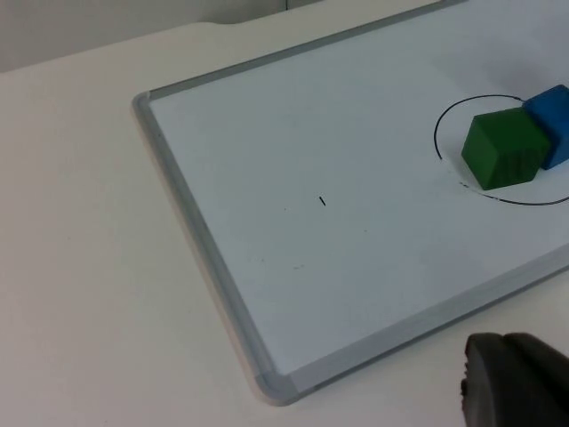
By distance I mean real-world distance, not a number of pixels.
[INFO] point-to-point distance point <338, 155>–point <309, 378>: 9.4 in.
[INFO] point <338, 155> vs point <75, 354> closest: Point <75, 354>.
[INFO] point <97, 112> distance from lens: 24.1 in.
[INFO] distance point <3, 258> to point <81, 376>: 5.8 in.
[INFO] range to point <81, 376>: 16.1 in.
[INFO] 3D distance between point <61, 118> and point <97, 112>: 1.5 in.
